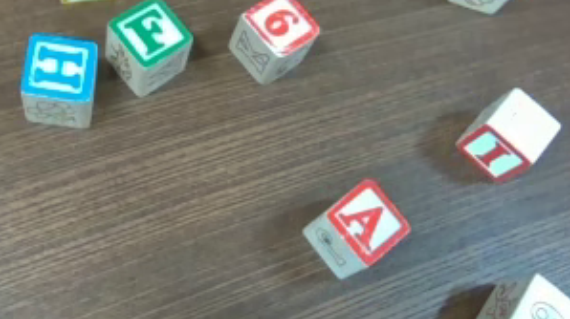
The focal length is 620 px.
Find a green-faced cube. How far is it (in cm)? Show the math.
Position in the image: (148, 46)
Edge pixels: (114, 68), (180, 22)
Size in pixels = sqrt((180 - 114)^2 + (68 - 22)^2) = 80 px
Actual size ≈ 3.9 cm
Depth = focal length * actual size / size in pixels = 620 * 3.9 / 80 = 30.2 cm
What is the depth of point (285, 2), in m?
0.305
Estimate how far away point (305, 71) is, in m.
0.329
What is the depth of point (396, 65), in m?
0.340
